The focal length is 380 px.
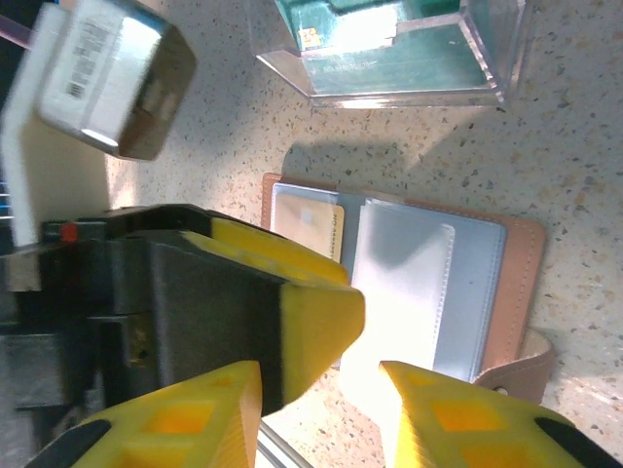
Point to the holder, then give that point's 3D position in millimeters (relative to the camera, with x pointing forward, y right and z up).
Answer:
[488, 293], at (153, 71, -23)

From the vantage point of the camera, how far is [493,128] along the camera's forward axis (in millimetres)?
147

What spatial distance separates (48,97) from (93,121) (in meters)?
0.014

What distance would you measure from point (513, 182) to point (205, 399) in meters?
0.132

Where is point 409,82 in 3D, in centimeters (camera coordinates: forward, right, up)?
(16.2, 4.1, 6.6)

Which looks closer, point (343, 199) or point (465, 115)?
point (465, 115)

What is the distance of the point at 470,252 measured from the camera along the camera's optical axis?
0.157 meters

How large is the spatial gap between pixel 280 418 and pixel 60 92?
0.233 metres

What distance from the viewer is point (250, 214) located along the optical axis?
0.264 meters

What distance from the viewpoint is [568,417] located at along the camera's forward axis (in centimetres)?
13.9

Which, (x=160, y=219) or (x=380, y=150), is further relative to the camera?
(x=380, y=150)

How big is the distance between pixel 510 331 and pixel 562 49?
10.3 centimetres

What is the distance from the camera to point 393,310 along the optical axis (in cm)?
18.5

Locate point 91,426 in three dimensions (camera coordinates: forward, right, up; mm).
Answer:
(62, -36, -31)

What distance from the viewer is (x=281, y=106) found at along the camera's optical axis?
23.0cm

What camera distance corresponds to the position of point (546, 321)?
141 mm

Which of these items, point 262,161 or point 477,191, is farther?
point 262,161

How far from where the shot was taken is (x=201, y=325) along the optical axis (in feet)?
0.329
